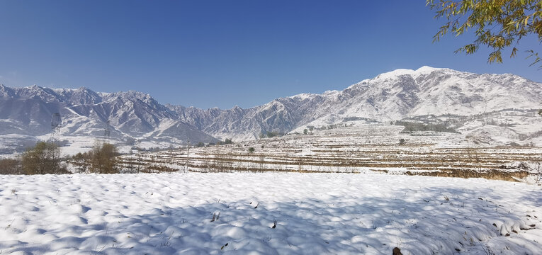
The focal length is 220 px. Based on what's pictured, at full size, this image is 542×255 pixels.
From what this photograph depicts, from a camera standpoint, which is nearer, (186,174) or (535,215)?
(535,215)

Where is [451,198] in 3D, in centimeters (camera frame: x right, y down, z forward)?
(800, 315, 955)

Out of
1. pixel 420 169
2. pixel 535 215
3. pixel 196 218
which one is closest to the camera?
pixel 196 218

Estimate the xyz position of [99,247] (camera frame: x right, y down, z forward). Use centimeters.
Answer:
(-324, 227, 408)

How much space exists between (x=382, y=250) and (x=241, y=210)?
4.07 m

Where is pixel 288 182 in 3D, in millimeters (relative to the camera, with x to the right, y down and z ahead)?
(1003, 3238, 12727)

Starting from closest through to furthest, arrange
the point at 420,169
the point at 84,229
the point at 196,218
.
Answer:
the point at 84,229 < the point at 196,218 < the point at 420,169

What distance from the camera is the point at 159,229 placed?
5160mm

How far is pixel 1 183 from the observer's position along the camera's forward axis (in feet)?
28.1

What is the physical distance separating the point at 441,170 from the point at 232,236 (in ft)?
124

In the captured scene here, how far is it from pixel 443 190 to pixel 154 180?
51.0 feet

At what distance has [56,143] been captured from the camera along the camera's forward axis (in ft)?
166

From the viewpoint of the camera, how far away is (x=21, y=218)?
5.16 m

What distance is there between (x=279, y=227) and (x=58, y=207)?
630 centimetres

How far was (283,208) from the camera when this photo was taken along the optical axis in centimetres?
742

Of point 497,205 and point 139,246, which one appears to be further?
point 497,205

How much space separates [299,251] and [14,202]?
825 cm

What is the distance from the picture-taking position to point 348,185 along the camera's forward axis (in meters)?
12.0

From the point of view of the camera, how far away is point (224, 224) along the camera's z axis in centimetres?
557

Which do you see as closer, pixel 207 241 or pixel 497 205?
pixel 207 241

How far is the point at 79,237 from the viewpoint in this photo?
441cm

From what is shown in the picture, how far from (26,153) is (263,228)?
64656 millimetres

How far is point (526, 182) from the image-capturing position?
15406 mm
